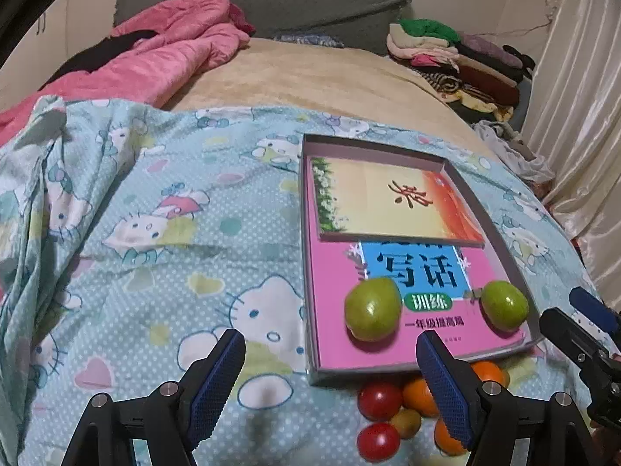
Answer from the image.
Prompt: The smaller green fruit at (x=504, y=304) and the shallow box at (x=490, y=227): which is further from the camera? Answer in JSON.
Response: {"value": "shallow box"}

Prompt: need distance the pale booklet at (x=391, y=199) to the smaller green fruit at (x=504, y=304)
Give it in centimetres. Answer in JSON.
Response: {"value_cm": 16.9}

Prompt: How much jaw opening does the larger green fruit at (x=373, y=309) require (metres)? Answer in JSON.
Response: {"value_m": 0.040}

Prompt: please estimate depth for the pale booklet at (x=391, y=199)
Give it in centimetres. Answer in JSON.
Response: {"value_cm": 29.9}

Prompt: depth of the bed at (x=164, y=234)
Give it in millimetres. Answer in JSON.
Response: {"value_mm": 210}

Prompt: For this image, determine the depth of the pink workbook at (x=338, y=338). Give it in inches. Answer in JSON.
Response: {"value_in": 7.6}

